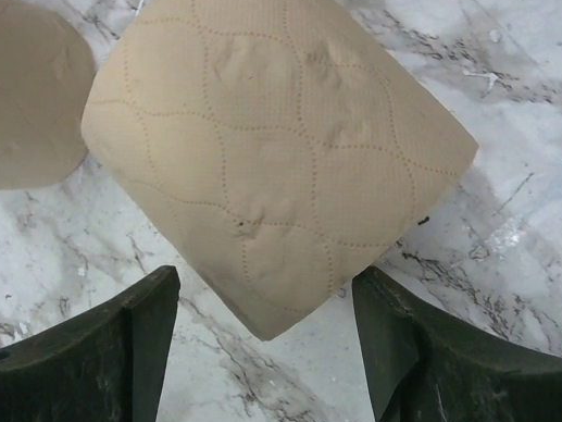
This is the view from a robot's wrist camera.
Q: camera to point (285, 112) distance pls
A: 0.13 m
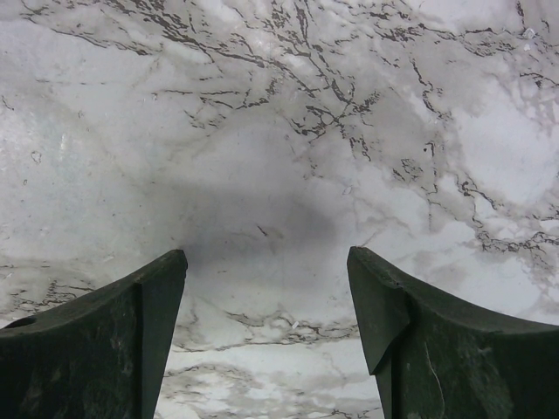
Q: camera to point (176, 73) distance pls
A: 0.12 m
